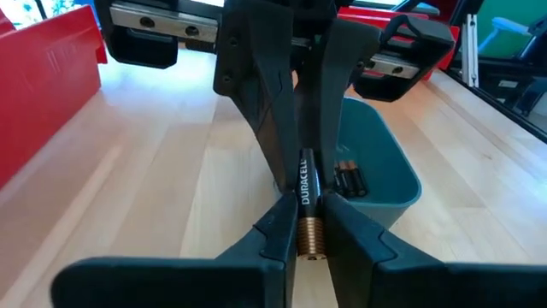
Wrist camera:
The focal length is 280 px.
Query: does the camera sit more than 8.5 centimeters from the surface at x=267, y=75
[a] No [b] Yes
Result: [b] Yes
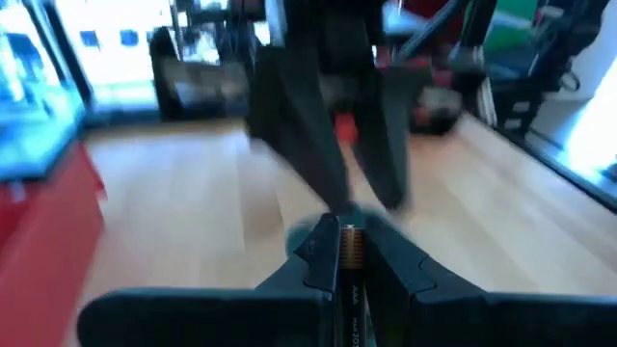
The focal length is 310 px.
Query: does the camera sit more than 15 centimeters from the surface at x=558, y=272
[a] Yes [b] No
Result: [a] Yes
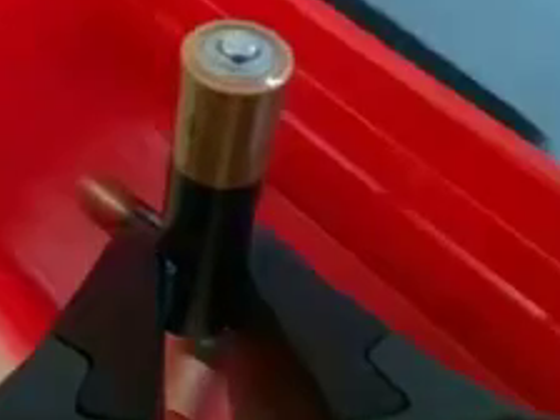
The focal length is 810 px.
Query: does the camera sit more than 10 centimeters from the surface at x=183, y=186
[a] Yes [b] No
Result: [b] No
